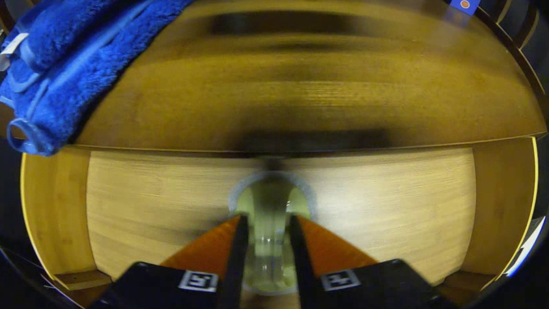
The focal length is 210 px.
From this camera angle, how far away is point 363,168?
0.188m

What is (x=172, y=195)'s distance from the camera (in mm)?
192

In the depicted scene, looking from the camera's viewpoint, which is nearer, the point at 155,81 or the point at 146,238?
the point at 155,81

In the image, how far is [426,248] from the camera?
0.166 meters

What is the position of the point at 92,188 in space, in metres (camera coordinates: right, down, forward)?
(-0.232, 0.059, 0.196)

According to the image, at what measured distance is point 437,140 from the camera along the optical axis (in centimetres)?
7.0

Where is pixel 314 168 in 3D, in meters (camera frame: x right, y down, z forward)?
(0.037, 0.015, 0.191)

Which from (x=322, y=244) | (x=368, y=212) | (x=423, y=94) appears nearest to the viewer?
(x=423, y=94)

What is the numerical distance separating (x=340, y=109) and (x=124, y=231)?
257mm

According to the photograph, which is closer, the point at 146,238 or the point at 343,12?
the point at 343,12

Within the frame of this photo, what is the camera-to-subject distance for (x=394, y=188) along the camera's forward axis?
18.3 centimetres

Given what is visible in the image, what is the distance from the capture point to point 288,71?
0.268 ft

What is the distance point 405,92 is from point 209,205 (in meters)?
0.183

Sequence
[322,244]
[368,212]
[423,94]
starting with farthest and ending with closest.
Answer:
[368,212] > [322,244] > [423,94]

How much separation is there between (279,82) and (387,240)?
0.195 meters

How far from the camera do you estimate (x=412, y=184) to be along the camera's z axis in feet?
0.599

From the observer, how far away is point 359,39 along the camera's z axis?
8.5 cm

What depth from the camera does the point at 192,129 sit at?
0.254 ft

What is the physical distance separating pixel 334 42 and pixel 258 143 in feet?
0.219

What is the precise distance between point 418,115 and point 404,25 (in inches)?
2.93

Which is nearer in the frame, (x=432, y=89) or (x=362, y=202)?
(x=432, y=89)

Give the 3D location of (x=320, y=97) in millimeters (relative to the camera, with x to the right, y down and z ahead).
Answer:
(18, -25, 78)

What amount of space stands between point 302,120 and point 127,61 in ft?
0.337
